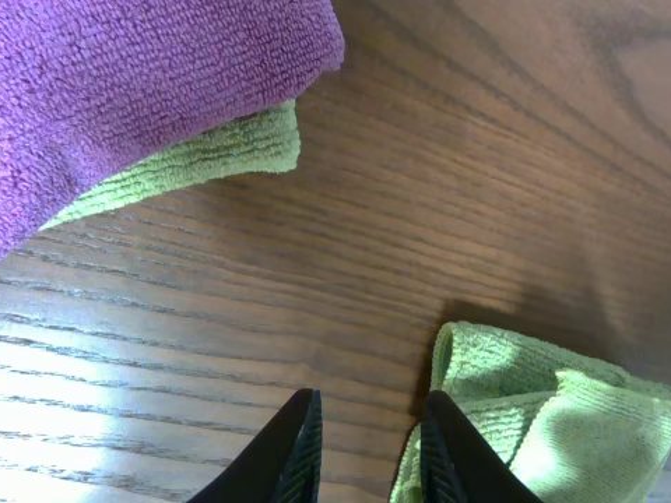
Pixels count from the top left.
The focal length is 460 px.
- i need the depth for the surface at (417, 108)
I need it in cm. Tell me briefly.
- Along the camera's viewing axis, the surface at (417, 108) is 18.9 cm out.
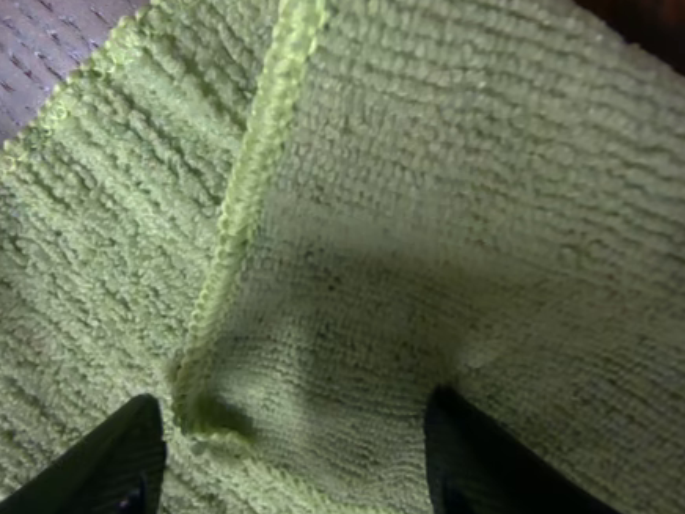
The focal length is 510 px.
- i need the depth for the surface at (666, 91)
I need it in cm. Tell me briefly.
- Along the camera's viewing axis, the surface at (666, 91) is 7.2 cm out.
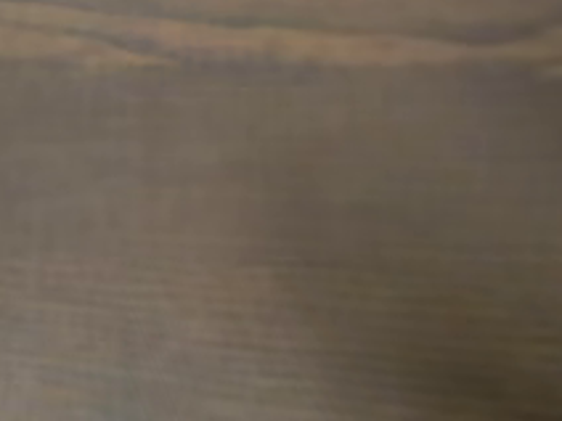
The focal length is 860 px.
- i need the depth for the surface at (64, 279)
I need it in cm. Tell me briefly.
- Along the camera's viewing axis, the surface at (64, 279) is 31.4 cm out.
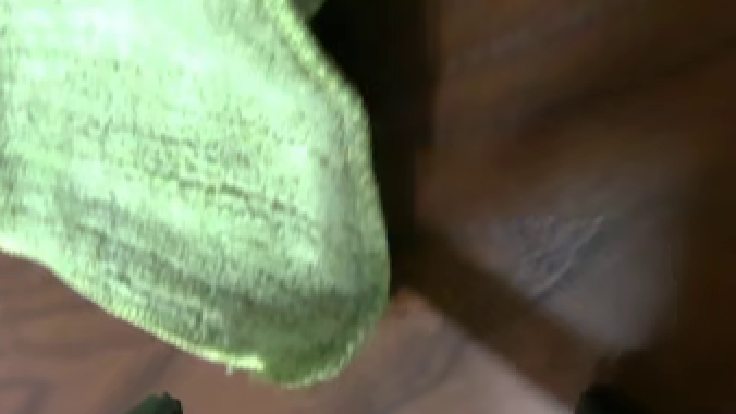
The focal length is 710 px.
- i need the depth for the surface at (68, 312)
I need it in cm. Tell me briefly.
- Along the camera's viewing axis, the surface at (68, 312) is 20.2 cm out.
